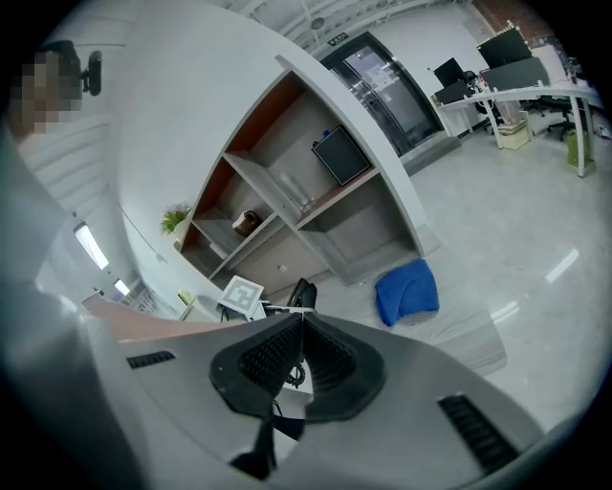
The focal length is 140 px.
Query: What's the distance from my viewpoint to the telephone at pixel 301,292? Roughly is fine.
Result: Looks like 323 mm.
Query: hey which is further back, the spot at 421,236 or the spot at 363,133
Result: The more distant is the spot at 421,236.
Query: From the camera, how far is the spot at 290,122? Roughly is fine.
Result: It's roughly 342 mm from the lens.
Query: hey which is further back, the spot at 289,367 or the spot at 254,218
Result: The spot at 254,218 is deeper.
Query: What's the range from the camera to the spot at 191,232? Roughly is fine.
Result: Maybe 551 mm.
